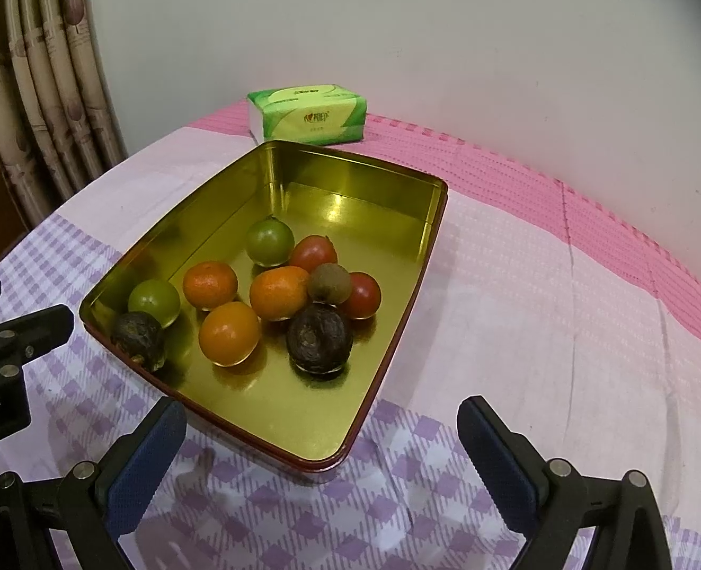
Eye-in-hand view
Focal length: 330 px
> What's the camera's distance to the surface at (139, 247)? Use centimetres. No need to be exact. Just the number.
19
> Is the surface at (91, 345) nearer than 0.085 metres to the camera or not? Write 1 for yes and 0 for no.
0
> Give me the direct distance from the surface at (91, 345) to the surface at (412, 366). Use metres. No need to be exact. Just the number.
0.23
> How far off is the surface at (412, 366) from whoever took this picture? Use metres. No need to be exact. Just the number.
0.19
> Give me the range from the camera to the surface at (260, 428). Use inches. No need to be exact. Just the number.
6
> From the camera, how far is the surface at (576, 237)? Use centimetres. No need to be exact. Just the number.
31
